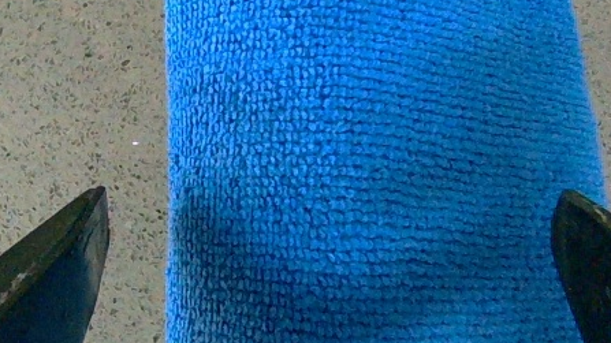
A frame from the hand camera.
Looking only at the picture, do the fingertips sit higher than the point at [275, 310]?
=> Yes
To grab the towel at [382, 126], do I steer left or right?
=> Right
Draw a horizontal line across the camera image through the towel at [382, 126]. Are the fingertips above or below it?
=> Below
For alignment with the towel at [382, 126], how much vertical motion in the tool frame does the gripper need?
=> 0.6 inches up
